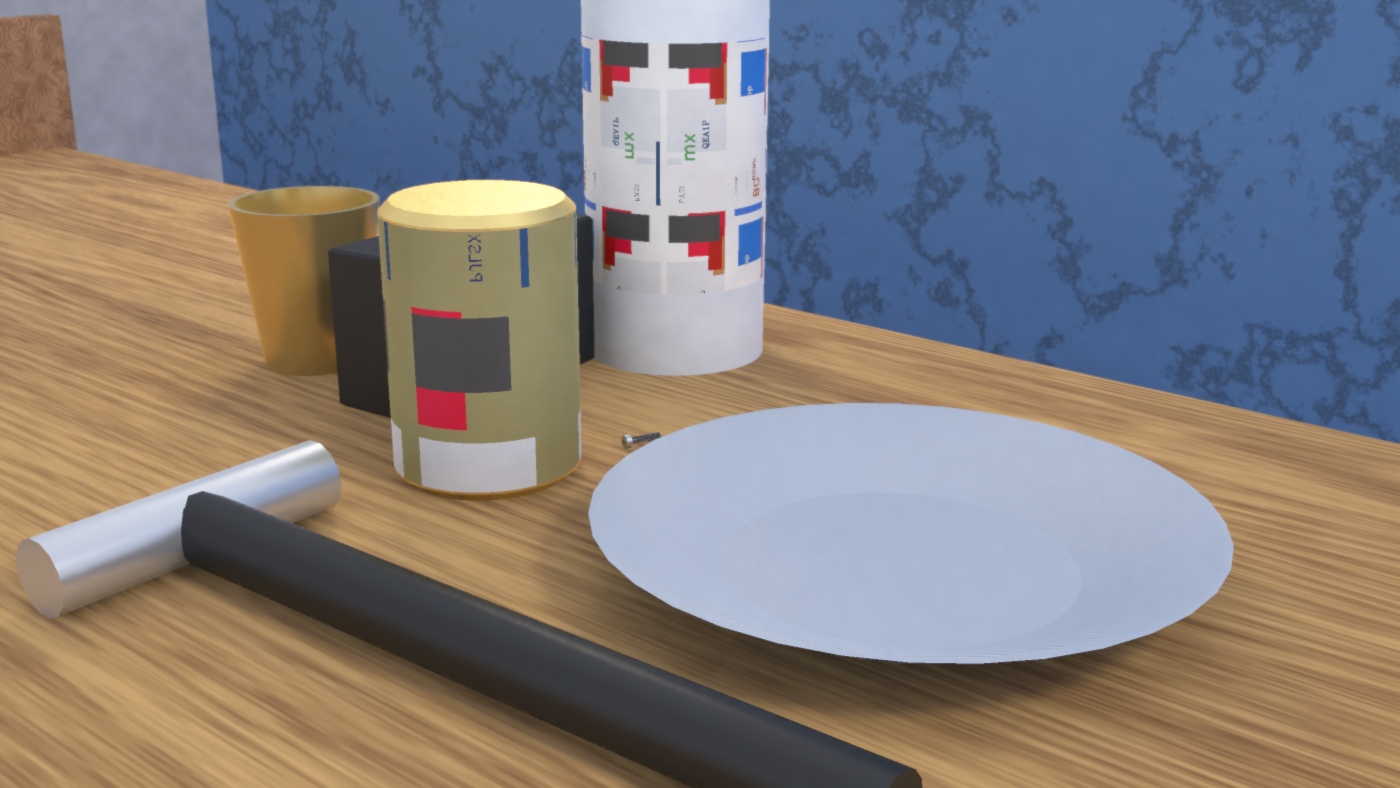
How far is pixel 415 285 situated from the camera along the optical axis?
535 mm

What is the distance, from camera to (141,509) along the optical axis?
1.599ft

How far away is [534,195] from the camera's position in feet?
1.837

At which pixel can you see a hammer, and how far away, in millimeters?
(434,626), 424 millimeters

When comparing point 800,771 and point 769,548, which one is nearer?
point 800,771

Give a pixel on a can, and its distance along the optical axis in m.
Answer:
(482, 337), 0.537 m

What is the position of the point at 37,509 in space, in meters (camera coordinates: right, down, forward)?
(-0.247, 0.043, 0.551)

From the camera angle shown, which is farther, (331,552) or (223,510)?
(223,510)

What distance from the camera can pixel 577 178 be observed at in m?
1.133

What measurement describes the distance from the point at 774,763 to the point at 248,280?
1.416 ft

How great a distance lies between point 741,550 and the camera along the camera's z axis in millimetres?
512

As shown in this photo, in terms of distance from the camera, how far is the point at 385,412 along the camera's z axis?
64.6 cm

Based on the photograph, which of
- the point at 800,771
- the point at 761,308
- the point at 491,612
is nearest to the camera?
the point at 800,771

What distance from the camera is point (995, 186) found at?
2.966 feet

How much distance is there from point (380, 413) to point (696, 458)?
16.8 centimetres

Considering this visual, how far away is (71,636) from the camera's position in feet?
1.506

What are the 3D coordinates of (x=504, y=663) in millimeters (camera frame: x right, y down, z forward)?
(-54, 74, 407)

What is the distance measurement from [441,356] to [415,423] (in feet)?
0.104

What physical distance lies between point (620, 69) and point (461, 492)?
0.721 feet
